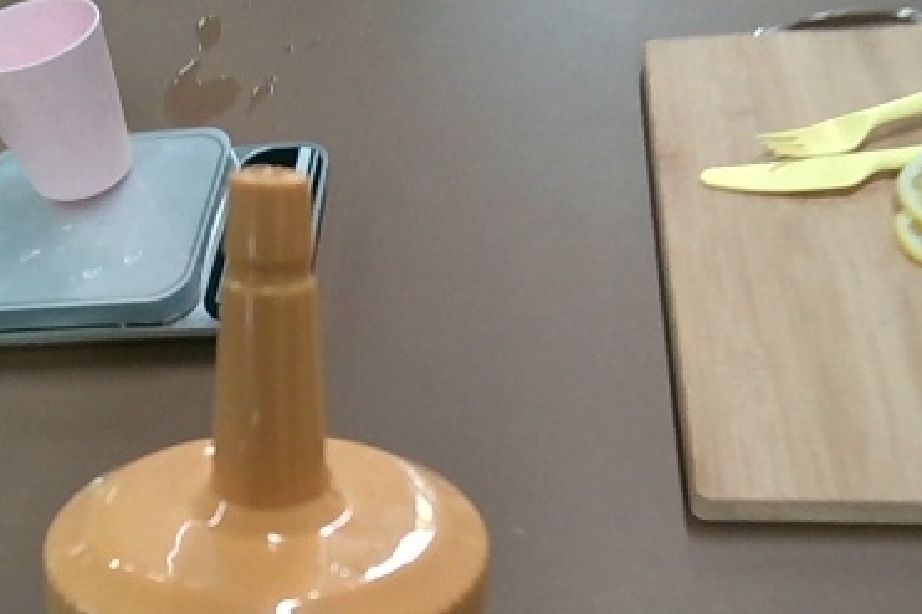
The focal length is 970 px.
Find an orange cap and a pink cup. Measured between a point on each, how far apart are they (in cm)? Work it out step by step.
Orange cap: at (267, 590), depth: about 9.1 cm
Pink cup: at (78, 118), depth: about 48.1 cm
Difference in the image plane: about 22.1 cm
Depth difference = 48.1 - 9.1 = 39.0 cm
Total distance = sqrt(difference in the image plane^2 + depth difference^2) = sqrt(22.1^2 + 39.0^2) = 44.8 cm
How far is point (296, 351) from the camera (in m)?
0.096
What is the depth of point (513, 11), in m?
0.642
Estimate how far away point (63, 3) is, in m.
0.492
